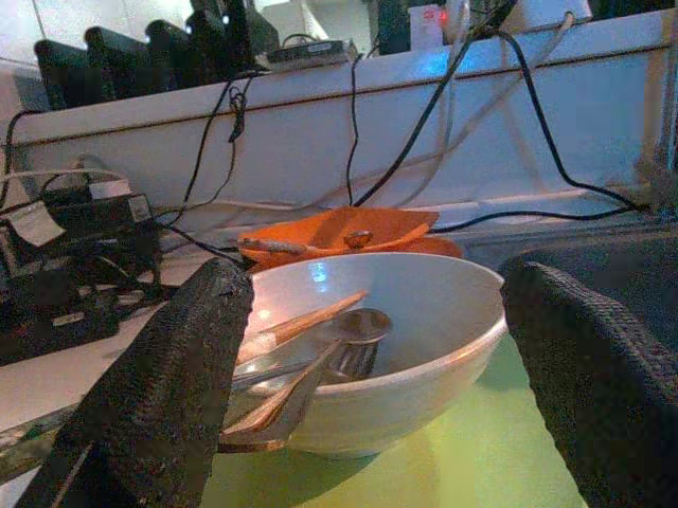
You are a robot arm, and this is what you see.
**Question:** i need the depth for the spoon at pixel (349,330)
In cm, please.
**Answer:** It's about 22.8 centimeters away.

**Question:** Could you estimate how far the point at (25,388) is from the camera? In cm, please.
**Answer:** Close to 34.3 centimeters.

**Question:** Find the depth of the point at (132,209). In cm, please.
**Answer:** The depth is 59.8 centimeters.

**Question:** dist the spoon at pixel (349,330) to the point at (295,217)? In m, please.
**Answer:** Roughly 0.403 meters in a straight line.

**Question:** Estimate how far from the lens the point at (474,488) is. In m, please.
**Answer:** That's 0.175 meters.

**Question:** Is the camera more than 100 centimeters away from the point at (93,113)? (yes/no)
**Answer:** no

